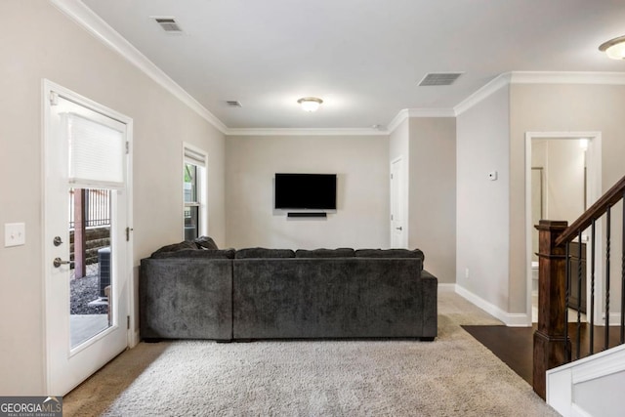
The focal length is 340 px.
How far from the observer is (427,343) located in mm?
3197

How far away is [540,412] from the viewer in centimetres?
213

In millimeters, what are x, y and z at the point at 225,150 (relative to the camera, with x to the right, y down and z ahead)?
(-1678, -1106, 6457)

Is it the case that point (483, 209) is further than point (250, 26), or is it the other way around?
point (483, 209)

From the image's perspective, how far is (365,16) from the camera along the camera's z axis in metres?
2.48

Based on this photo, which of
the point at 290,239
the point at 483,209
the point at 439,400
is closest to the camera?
the point at 439,400

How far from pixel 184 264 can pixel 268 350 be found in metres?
1.11

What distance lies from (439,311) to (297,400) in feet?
8.35

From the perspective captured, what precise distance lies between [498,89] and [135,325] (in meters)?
4.60

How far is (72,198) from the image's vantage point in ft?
7.89

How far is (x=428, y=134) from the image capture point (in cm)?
515

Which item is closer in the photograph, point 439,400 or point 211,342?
point 439,400

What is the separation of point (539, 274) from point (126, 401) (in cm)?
294

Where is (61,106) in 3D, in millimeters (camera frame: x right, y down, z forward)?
(-1678, -678, 2244)

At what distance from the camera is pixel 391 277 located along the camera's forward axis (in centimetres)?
318

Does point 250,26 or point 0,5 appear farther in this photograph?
point 250,26

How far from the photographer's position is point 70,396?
2297 mm

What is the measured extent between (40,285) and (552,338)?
129 inches

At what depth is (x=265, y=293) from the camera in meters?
3.18

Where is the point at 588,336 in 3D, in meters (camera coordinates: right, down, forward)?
(2.74, 1.27, 3.34)

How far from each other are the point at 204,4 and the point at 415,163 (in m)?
3.74

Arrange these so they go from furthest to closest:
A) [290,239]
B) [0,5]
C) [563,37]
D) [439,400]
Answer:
[290,239] > [563,37] > [439,400] > [0,5]

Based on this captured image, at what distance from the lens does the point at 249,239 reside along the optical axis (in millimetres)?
6477
